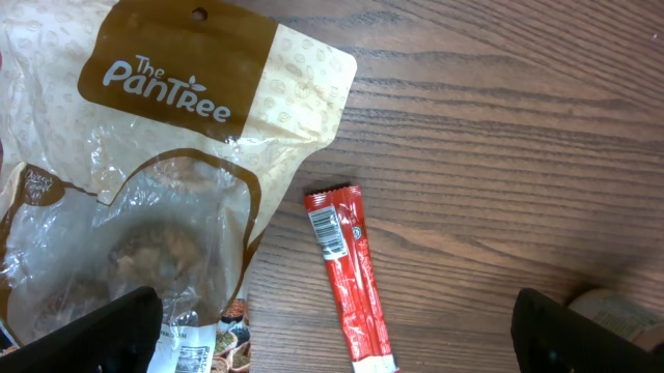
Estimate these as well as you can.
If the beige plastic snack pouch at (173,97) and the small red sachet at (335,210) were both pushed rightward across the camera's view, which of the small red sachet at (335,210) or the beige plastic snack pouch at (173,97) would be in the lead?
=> The small red sachet
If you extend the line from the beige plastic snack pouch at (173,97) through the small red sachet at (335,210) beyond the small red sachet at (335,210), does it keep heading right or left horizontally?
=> Right
